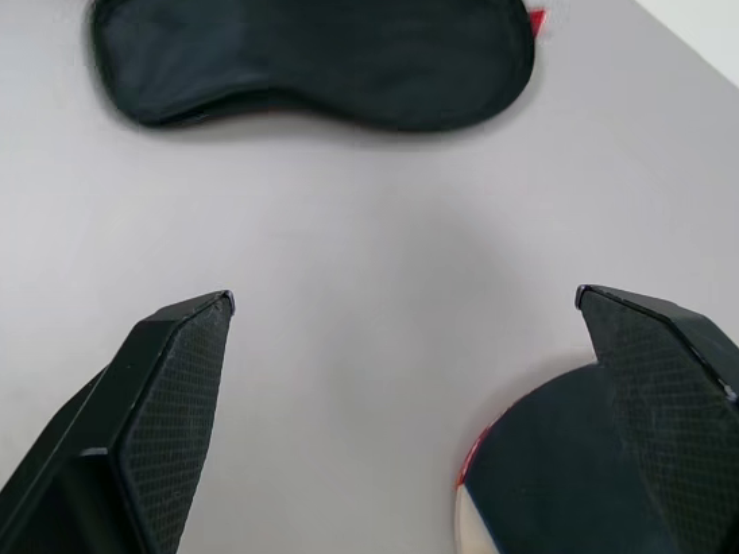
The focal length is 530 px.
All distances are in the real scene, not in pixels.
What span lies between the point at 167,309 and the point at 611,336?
0.077 m

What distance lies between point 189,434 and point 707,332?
7.6 cm

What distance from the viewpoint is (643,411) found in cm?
8.5

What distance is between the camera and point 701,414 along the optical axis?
70mm

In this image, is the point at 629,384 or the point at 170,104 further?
the point at 170,104

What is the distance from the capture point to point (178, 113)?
256 millimetres

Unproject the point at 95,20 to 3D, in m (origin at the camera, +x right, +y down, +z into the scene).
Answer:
(-0.151, -0.141, 0.280)

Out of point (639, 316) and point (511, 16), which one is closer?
point (639, 316)

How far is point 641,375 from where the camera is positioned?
86 mm

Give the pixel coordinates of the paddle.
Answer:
(558, 476)

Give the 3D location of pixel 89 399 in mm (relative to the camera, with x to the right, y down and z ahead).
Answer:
(-35, 15, 65)

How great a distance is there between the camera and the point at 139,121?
0.264m

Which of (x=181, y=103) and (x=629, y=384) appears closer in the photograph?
(x=629, y=384)

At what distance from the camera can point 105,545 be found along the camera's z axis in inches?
2.46

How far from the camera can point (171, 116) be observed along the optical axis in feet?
0.839

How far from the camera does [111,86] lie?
264mm

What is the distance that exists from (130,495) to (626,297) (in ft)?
0.272
